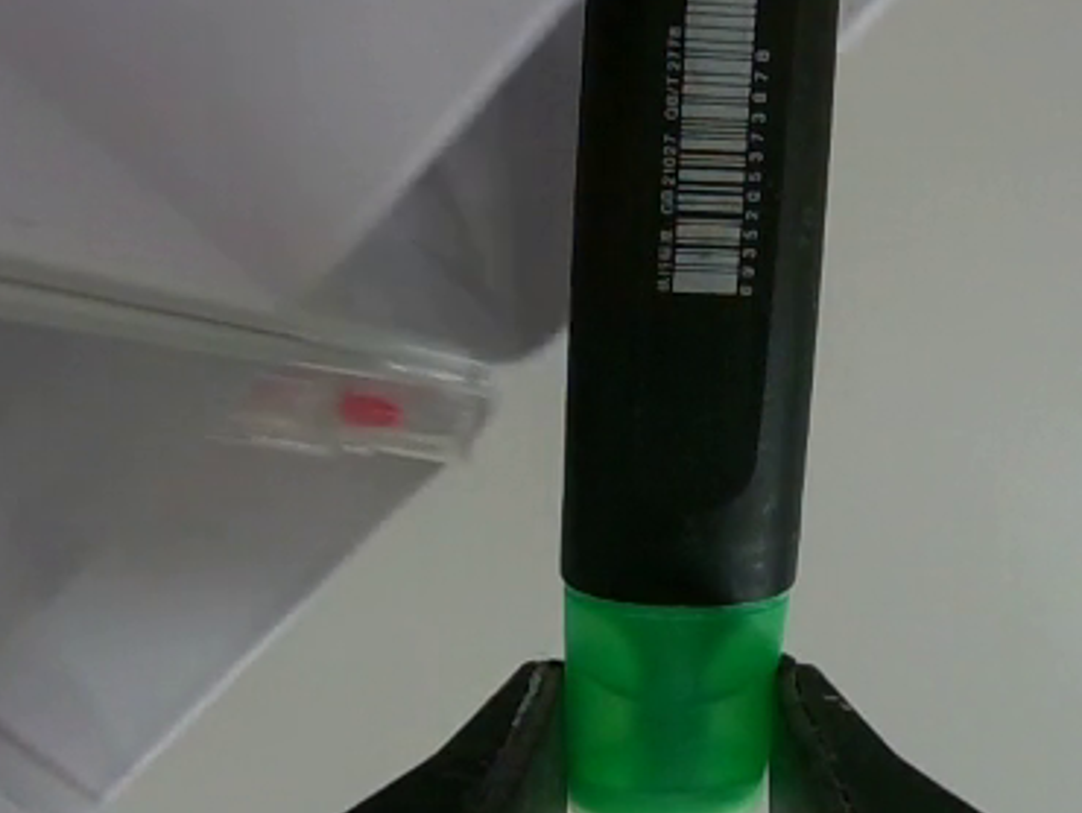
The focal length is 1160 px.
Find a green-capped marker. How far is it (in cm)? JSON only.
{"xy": [709, 45], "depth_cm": 11.0}
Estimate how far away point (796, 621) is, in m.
0.319
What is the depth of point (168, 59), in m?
0.086
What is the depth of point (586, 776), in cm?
13.3
